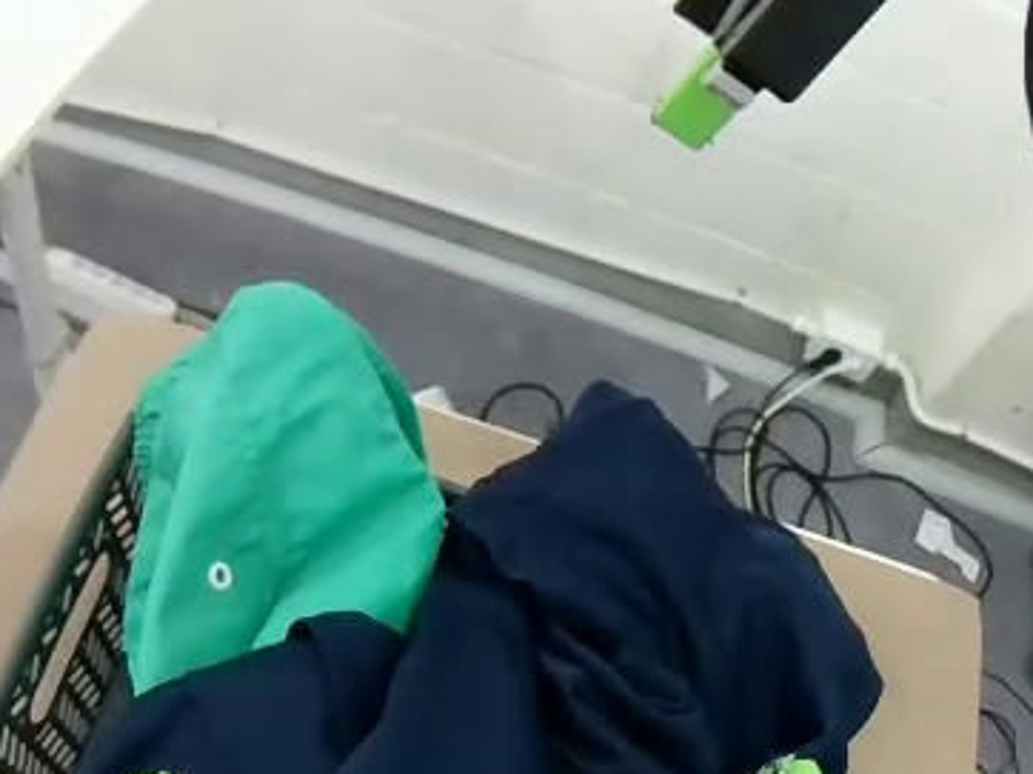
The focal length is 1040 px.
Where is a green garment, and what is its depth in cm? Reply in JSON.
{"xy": [283, 495], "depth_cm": 37.0}
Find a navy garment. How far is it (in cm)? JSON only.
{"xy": [566, 752], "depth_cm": 33.6}
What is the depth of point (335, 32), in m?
1.536
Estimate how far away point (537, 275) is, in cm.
185.0
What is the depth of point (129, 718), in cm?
30.3
